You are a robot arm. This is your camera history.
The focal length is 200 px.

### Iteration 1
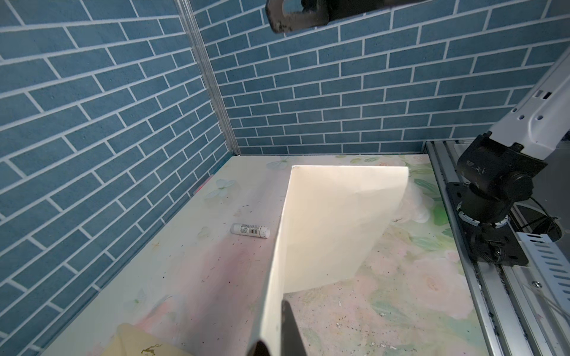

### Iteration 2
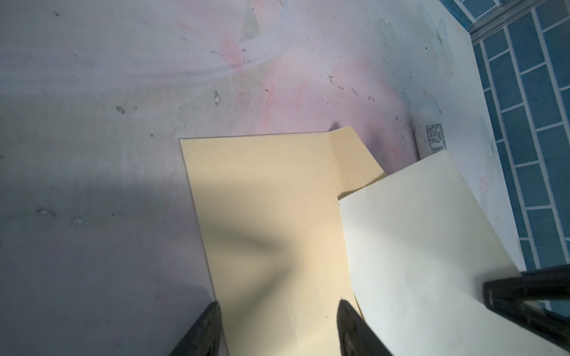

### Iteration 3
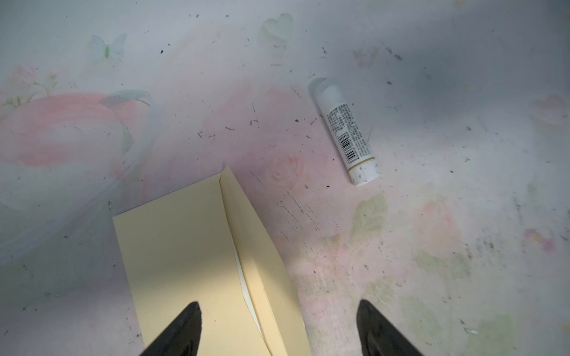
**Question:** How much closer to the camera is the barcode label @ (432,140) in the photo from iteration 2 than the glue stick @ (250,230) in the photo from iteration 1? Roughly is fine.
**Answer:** 27 cm

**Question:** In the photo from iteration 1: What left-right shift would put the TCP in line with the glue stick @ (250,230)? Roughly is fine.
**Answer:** Left 6 cm

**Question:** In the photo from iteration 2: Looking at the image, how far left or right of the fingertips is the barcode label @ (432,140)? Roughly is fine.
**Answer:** Right 17 cm

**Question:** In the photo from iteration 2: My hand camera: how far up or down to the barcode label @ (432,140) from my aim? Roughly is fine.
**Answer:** Up 4 cm

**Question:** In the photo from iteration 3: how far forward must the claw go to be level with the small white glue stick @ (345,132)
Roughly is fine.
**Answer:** 12 cm

